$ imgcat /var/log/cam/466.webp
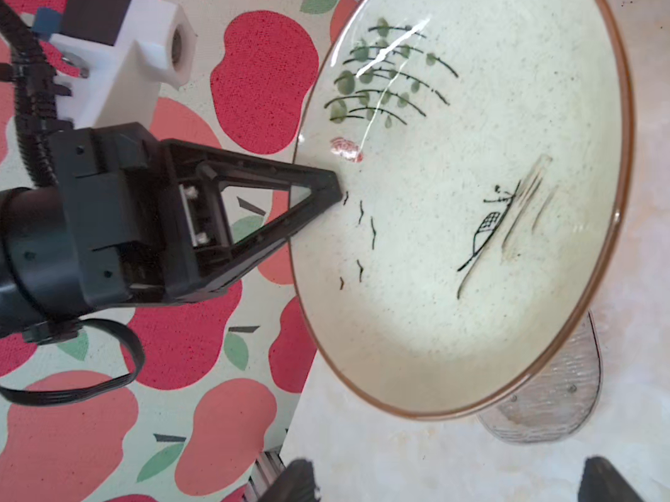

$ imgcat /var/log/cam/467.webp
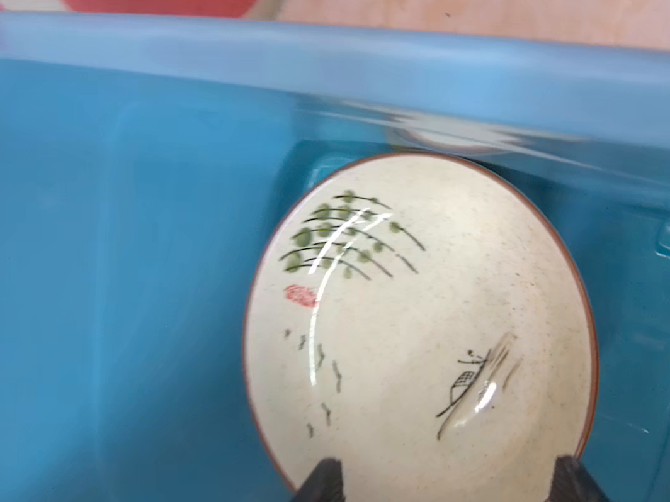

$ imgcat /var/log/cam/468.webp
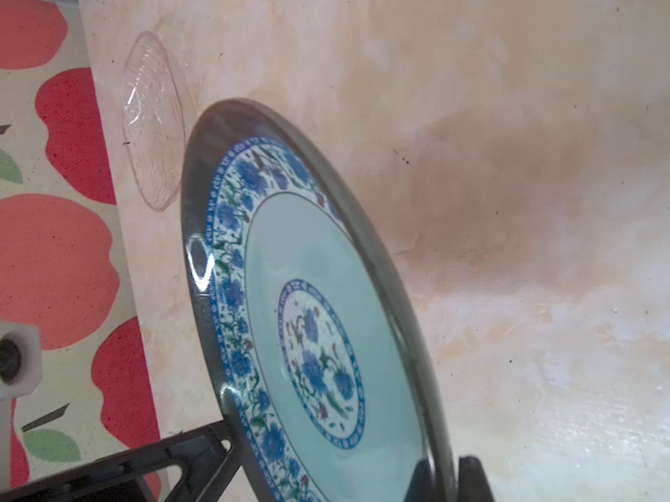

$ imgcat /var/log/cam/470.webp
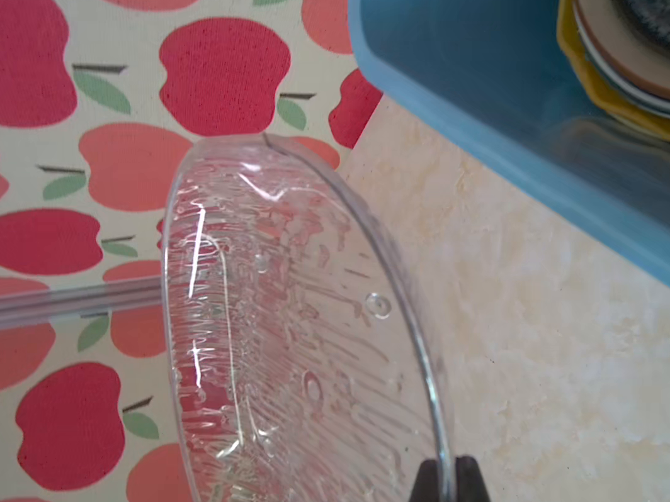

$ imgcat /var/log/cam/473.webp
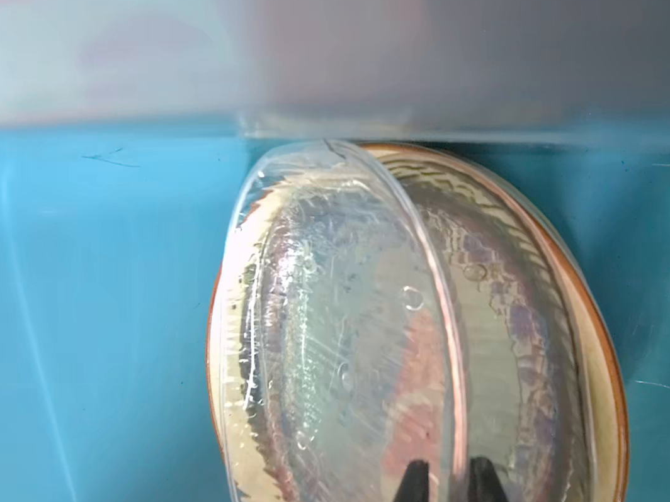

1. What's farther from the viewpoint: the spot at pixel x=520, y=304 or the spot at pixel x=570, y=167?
The spot at pixel x=570, y=167.
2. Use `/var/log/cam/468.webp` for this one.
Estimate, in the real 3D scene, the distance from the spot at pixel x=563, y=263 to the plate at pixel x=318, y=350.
11.1 cm.
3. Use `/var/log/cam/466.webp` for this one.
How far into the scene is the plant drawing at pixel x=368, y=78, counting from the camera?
21.5 cm.
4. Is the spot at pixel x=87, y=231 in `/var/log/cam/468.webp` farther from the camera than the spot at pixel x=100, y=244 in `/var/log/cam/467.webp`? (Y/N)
Y.
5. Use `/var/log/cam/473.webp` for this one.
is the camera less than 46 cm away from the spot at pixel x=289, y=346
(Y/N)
Y.
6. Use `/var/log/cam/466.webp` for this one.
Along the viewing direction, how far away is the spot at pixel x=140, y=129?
20.1 cm.
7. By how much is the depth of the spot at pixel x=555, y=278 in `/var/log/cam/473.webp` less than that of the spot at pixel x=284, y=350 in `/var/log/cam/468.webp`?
4.0 cm.
